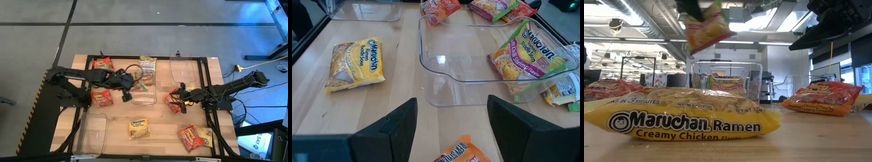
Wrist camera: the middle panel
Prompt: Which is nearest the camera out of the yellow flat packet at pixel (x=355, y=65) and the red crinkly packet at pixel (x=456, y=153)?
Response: red crinkly packet

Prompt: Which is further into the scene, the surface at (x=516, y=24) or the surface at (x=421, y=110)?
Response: surface at (x=516, y=24)

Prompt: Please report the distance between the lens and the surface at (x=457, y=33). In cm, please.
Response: 45.6

